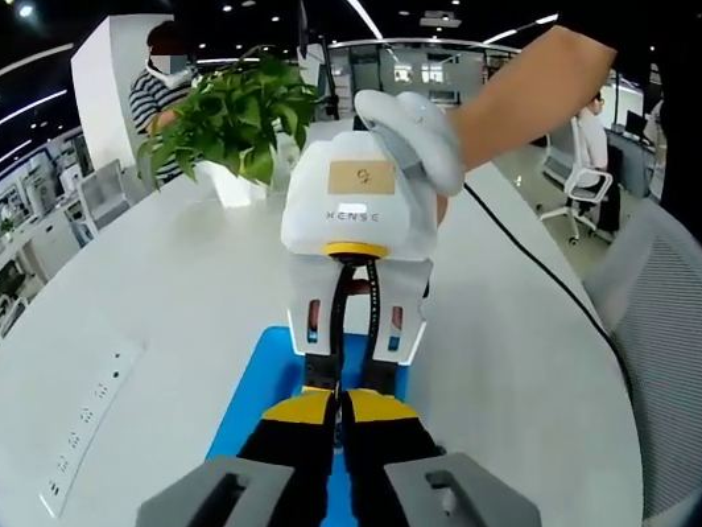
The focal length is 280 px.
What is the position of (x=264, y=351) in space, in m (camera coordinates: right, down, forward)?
(-0.071, 0.073, 0.215)

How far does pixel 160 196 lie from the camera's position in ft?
2.62

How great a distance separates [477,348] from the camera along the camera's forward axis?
0.819 feet

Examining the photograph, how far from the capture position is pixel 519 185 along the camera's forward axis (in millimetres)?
2401

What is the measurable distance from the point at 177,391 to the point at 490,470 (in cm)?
29.9

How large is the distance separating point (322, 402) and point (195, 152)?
1.649 feet

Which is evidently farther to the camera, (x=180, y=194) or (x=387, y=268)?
(x=180, y=194)

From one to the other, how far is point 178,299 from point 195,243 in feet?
0.54

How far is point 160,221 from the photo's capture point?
0.60m

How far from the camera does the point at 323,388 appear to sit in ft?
0.52

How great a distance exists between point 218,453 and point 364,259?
0.538ft

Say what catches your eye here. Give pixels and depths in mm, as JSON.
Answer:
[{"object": "container", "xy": [255, 390], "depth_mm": 197}]

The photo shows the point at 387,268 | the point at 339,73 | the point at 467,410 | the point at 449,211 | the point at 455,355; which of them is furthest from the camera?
the point at 339,73

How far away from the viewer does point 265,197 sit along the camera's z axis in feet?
2.00

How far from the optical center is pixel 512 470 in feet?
0.48

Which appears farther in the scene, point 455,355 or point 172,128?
point 172,128

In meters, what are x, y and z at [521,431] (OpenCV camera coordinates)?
(0.146, 0.140, 0.171)

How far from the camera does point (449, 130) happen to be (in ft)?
0.33
